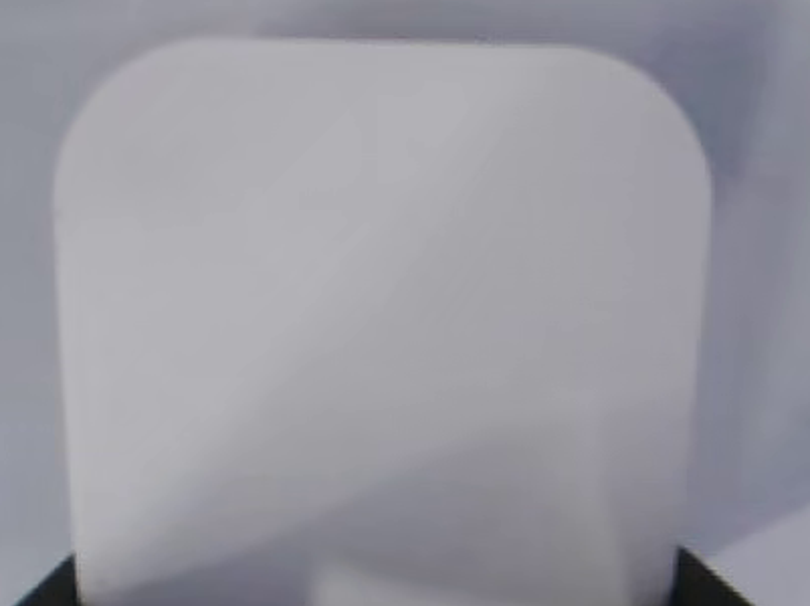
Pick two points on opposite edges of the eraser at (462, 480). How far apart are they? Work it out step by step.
Physical span ≈ 6.0 cm
Edge pixels: (69, 480), (683, 480)
Span in pixels = 683 - 69 = 614 px
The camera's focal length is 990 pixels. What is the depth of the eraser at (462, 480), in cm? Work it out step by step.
Distance = focal length × physical span / span in pixels = 990 × 6.0 / 614 = 9.7 cm
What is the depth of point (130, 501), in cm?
9.7
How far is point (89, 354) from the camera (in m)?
0.093
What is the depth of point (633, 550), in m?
0.100
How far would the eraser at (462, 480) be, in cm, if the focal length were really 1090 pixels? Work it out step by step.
Distance = focal length × physical span / span in pixels = 1090 × 6.0 / 614 = 10.7 cm
